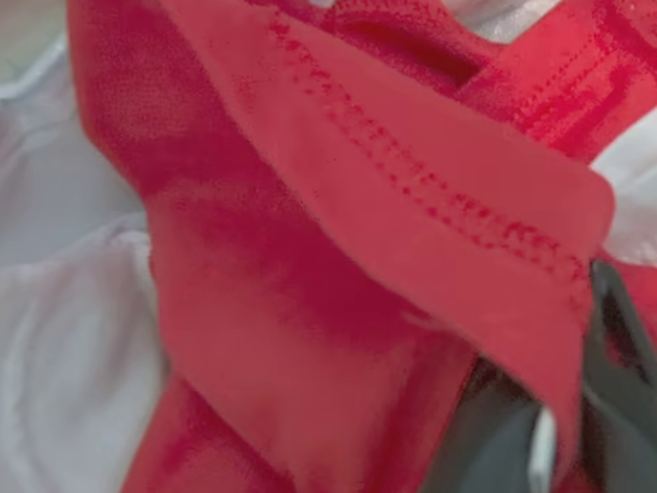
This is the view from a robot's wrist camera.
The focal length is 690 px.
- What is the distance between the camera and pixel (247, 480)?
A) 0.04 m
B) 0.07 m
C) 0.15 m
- C
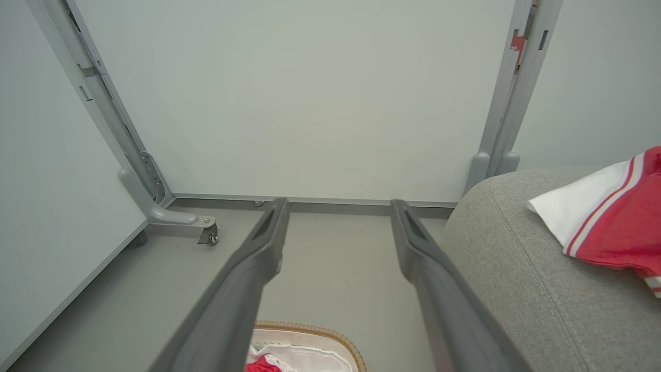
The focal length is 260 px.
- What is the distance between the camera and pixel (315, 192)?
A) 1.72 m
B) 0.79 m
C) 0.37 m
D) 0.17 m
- B
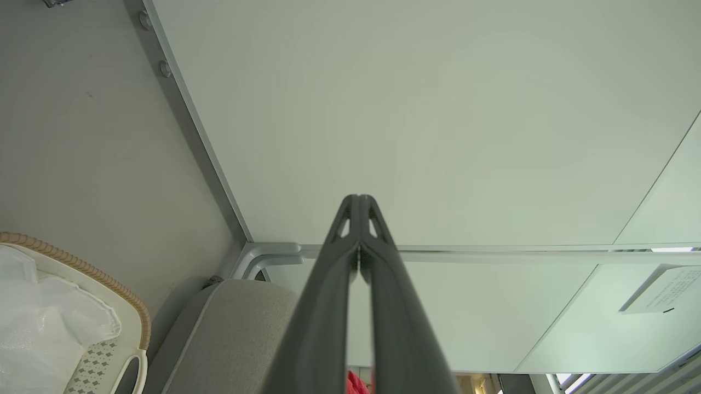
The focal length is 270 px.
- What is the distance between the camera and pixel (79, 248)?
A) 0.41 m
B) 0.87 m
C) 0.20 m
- A
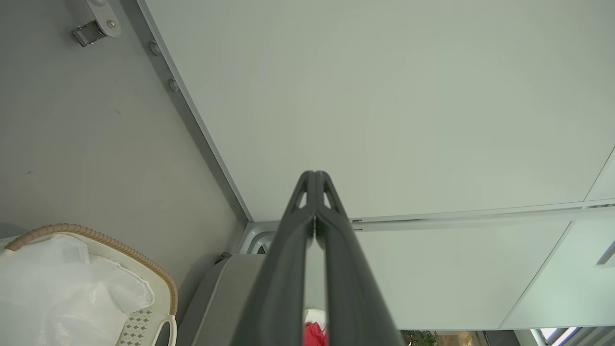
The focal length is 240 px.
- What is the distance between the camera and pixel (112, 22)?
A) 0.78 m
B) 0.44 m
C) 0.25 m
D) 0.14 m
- B
